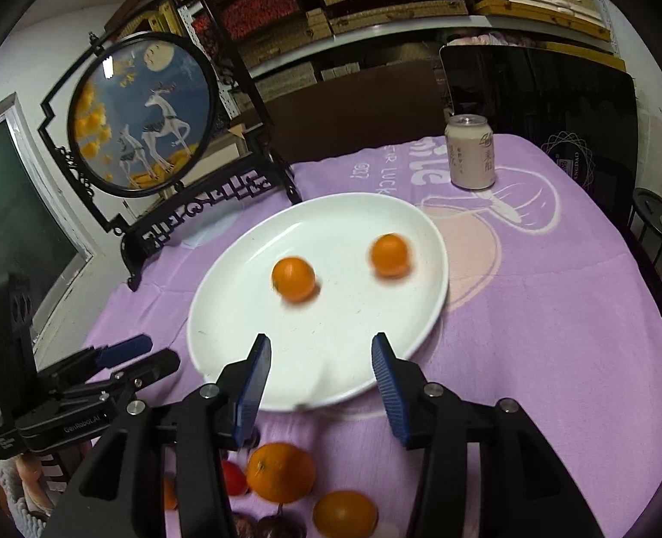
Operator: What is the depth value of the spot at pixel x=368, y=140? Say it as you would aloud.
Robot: Nine hundred seventy-one millimetres
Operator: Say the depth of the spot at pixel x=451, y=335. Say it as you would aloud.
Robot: One hundred eighty millimetres
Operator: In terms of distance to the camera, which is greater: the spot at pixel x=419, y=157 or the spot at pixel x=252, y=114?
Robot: The spot at pixel x=252, y=114
